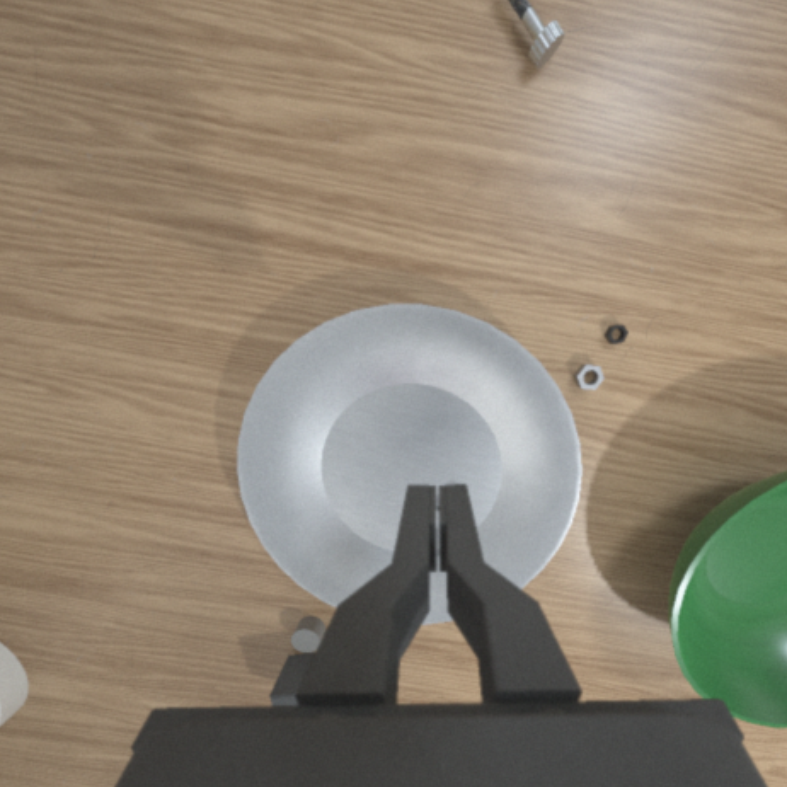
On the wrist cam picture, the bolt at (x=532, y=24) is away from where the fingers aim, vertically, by 15.1 cm up.
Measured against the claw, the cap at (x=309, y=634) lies left.
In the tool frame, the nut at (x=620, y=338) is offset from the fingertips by 10.0 cm to the right, 2.4 cm up and 10.4 cm forward.
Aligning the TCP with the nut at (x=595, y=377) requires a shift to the right.
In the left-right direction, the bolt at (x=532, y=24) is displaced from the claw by 4.2 cm to the right.
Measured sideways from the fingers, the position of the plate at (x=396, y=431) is 2.3 cm to the left.
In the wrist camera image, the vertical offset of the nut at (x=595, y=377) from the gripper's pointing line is 0.3 cm up.
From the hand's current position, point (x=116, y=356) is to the left.
